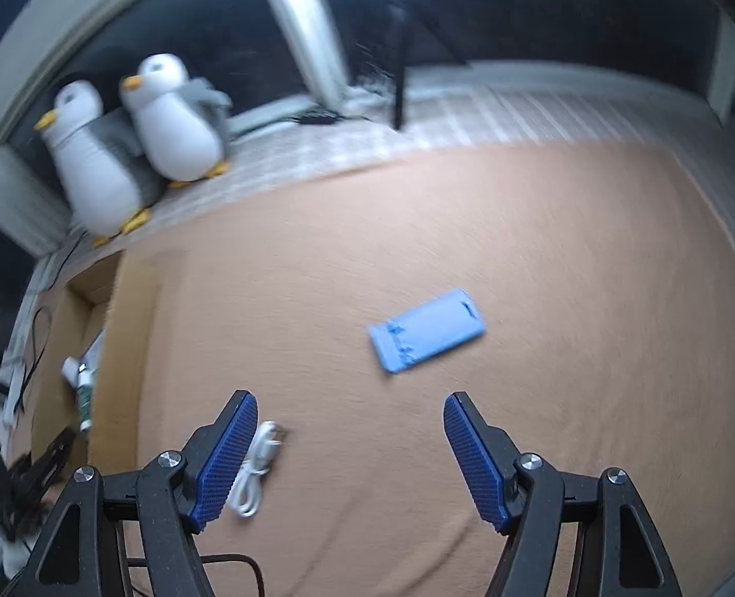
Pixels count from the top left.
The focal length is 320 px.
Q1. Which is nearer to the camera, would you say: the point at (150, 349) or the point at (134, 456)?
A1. the point at (134, 456)

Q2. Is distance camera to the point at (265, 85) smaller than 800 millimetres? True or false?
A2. true

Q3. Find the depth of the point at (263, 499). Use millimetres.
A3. 193 millimetres

